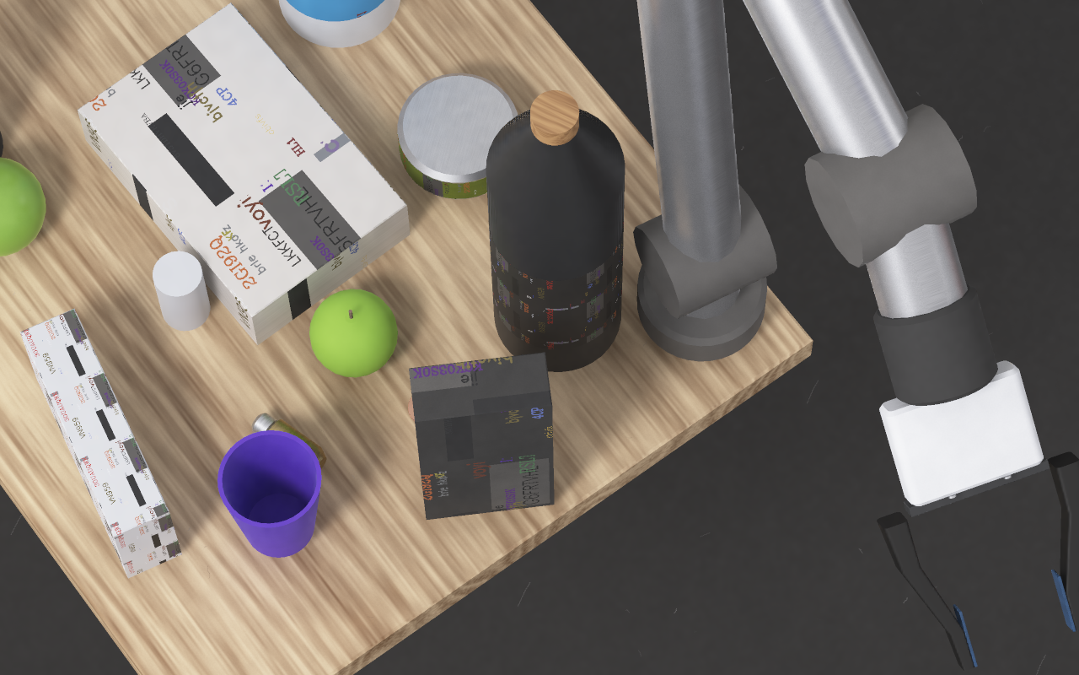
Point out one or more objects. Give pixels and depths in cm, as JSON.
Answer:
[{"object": "can", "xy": [452, 133], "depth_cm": 256.5}, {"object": "box", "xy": [484, 434], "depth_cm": 236.1}]

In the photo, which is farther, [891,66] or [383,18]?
[891,66]

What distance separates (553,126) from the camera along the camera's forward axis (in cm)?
225.9

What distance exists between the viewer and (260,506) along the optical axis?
2492mm

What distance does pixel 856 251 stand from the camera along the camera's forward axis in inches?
81.13

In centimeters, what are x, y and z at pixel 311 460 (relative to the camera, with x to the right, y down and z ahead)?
(-14.9, 8.0, 242.1)

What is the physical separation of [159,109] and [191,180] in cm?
6.0

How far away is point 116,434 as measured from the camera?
2.43 metres

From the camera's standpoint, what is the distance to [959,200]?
2.06 metres

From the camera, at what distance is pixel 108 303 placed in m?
2.56

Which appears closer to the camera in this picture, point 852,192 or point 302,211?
point 852,192

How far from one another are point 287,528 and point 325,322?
0.16 m

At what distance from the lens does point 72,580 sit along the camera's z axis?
2.49m

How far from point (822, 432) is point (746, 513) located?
0.347 feet

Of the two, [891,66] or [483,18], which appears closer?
[483,18]

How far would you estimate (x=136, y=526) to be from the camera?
2.40m

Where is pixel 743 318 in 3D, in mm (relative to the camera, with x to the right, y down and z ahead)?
(138, -13, 2509)

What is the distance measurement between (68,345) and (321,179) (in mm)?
215
